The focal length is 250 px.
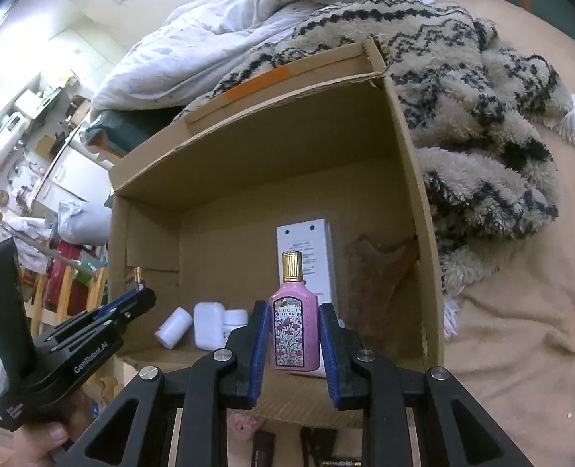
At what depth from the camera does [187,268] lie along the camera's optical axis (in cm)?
29.3

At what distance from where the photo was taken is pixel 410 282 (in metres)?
0.174

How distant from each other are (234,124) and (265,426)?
261mm

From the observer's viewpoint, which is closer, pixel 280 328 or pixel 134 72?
pixel 280 328

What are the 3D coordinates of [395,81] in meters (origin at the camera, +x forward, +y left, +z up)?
(0.218, -0.118, 0.173)

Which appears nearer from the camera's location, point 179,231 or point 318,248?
point 318,248

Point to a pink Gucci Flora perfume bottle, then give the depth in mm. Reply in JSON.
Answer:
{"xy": [295, 329], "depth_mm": 109}

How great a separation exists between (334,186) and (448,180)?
4.11 inches

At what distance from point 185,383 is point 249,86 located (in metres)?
0.347

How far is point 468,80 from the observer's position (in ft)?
0.509

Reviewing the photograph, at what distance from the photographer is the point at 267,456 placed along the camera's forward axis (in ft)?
0.507

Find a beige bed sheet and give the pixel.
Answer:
(536, 329)

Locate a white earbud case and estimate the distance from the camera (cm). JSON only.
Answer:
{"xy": [208, 323], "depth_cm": 23.7}

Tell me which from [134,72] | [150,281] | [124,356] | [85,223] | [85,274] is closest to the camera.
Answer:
[124,356]

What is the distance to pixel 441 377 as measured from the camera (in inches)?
2.21

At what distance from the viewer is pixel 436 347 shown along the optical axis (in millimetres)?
85

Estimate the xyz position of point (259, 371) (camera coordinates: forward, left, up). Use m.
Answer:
(0.074, 0.010, -0.047)

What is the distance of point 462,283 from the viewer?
0.498 feet

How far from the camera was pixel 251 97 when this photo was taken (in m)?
0.305

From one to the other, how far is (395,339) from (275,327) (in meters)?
0.115

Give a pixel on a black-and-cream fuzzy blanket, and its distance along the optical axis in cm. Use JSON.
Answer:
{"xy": [475, 130], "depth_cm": 14.5}
